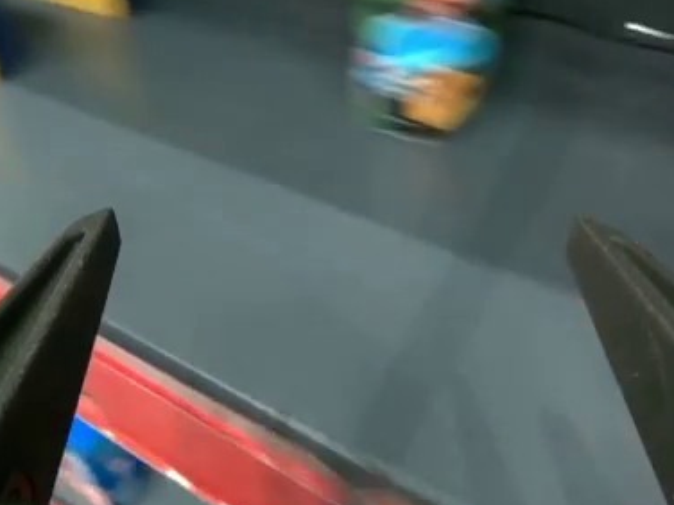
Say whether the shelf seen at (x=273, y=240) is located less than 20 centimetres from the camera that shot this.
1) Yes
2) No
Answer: 2
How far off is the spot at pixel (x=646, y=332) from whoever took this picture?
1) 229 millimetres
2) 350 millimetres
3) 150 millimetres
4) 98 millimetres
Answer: 4
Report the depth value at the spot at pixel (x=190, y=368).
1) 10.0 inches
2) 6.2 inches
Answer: 1
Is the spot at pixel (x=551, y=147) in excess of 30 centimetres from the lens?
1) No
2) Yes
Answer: 2
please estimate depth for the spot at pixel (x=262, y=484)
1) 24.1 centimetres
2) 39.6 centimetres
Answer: 1
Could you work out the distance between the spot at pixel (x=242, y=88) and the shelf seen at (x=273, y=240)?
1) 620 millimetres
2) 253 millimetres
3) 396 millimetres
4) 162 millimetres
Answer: 4
